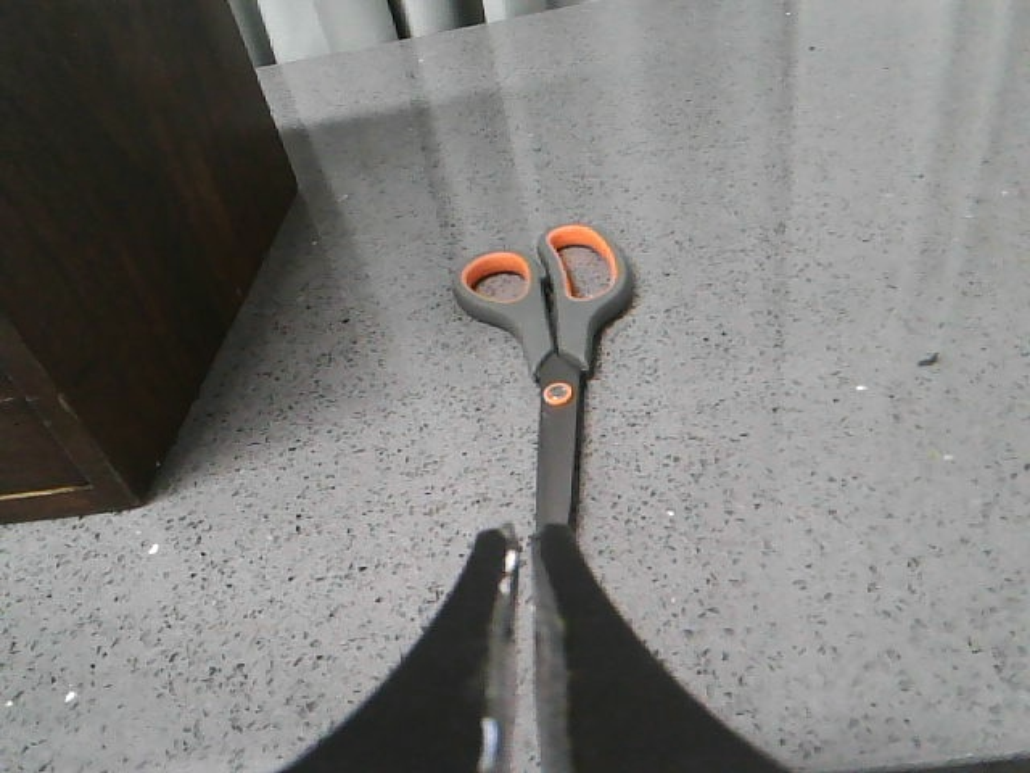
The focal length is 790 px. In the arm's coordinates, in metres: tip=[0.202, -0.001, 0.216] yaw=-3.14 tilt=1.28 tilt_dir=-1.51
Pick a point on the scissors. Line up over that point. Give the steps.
Scissors: pixel (556, 348)
Where the gripper would land: below the picture
Offset right in the picture ≈ -0.002 m
Offset up in the picture ≈ 0.180 m
Picture right, in the arm's axes = (cos(yaw), sin(yaw)) = (cos(-3.14), sin(-3.14)) = (-1.000, -0.002)
Picture up, in the arm's axes = (-sin(yaw), cos(yaw)) = (0.002, -1.000)
Move = offset right · picture right + offset up · picture up = -0.002 · (-1.000, -0.002) + 0.180 · (0.002, -1.000) = (0.002, -0.180) m
Goal = tip + move = (0.202, -0.001) + (0.002, -0.180) = (0.204, -0.181) m
Distance to move = √(0.002² + (-0.180)²) = 0.180 m
Lined up to begin with (within 0.02 m)? 0.180 ≥ 0.02, so no
